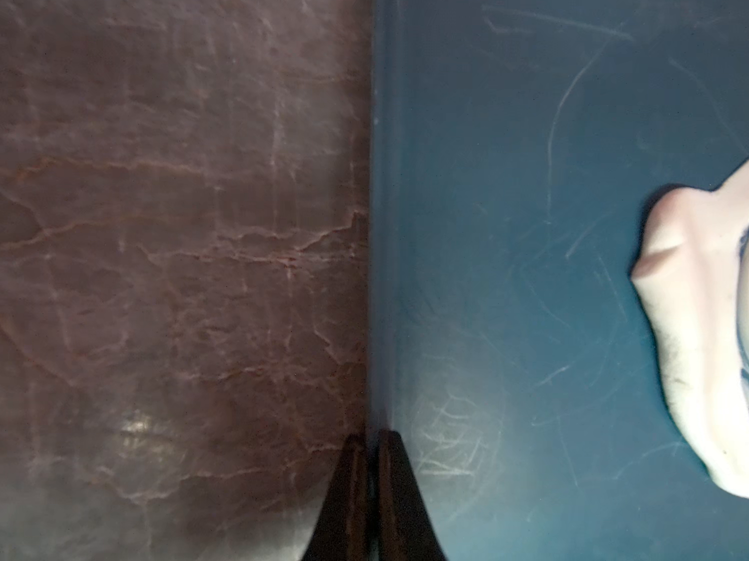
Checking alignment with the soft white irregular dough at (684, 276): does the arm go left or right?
right
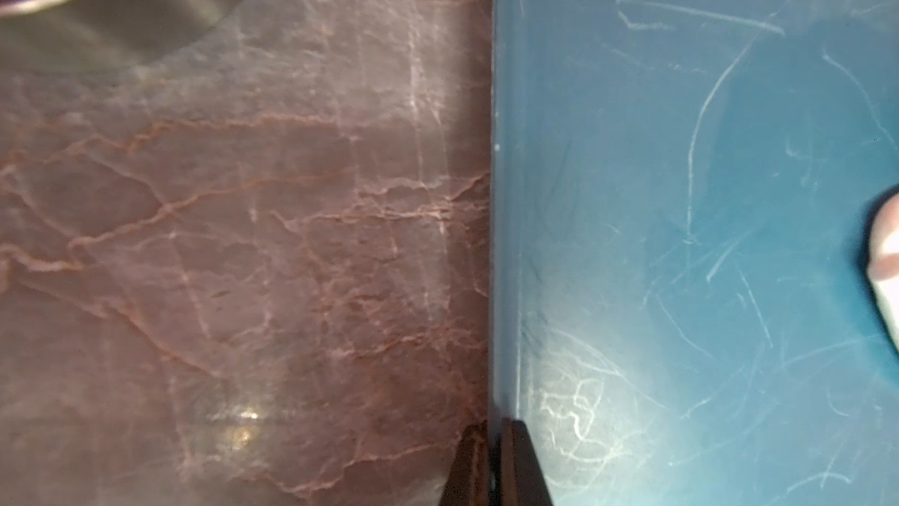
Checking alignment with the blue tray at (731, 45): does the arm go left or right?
right
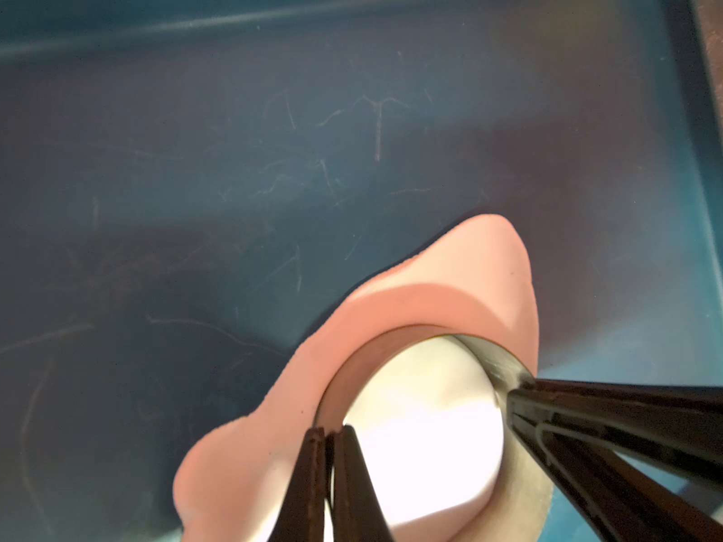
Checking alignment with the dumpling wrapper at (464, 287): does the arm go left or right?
right
